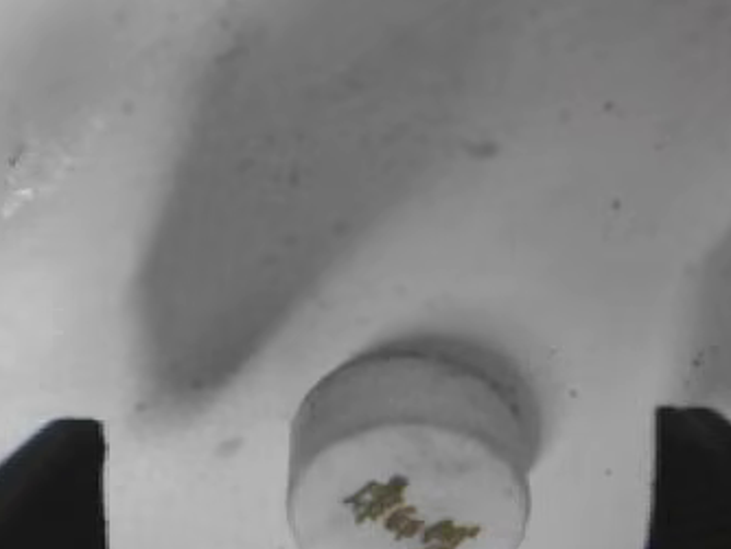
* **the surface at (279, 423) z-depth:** 13.3 cm.
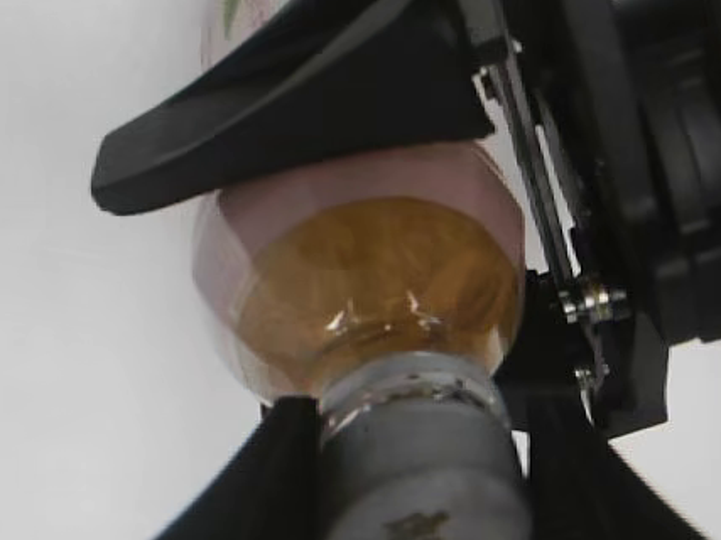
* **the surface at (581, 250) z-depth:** 14.5 cm.
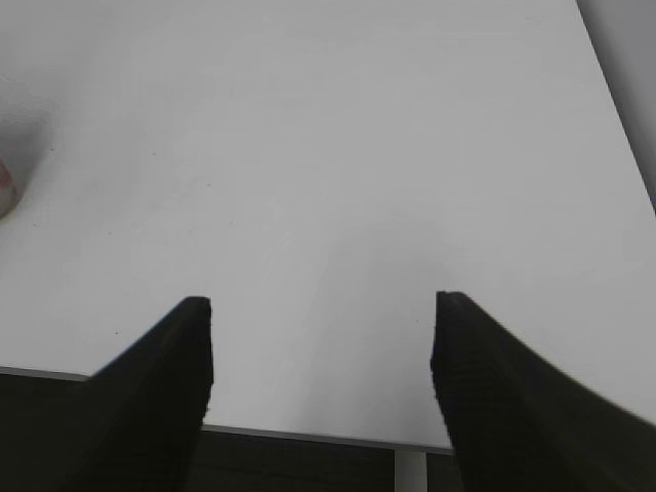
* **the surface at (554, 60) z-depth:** 58.0 cm.
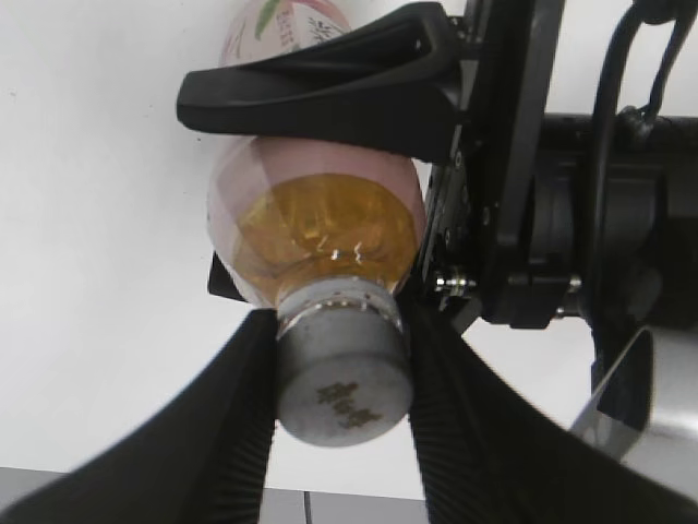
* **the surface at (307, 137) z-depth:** 12.7 cm.
